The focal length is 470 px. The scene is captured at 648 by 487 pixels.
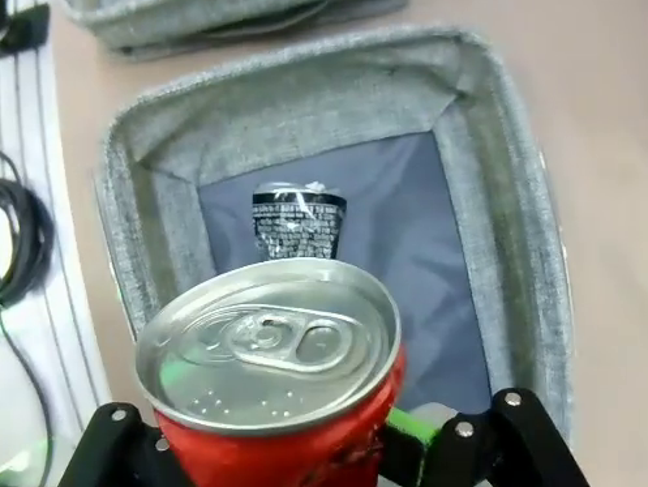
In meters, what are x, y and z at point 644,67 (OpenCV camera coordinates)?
(0.271, -0.148, 0.315)

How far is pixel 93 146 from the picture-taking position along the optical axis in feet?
0.997

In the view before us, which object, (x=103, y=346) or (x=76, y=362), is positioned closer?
(x=103, y=346)

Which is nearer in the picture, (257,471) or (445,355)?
(257,471)

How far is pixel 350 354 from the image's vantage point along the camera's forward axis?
0.111 m

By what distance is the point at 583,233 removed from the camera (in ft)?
1.033

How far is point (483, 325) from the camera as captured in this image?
0.301 meters

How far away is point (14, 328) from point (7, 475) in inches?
7.04

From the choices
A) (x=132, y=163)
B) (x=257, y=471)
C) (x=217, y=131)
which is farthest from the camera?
(x=217, y=131)

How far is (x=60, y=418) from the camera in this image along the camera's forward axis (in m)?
0.430

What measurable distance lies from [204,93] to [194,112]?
0.77 inches

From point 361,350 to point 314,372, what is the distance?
0.013 meters

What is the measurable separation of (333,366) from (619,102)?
1.123 ft

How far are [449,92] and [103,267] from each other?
259 millimetres

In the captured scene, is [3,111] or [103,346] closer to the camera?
[103,346]

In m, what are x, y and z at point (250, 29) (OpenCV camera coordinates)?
(-0.047, -0.140, 0.285)

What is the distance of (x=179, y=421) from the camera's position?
0.323 feet

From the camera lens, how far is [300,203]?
9.85 inches

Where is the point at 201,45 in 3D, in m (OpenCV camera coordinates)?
(-0.084, -0.139, 0.303)

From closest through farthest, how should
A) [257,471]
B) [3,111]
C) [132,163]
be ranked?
1. [257,471]
2. [132,163]
3. [3,111]

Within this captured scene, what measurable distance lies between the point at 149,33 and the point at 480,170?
223mm

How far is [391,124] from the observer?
29.5 cm

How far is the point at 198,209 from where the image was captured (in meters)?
0.297
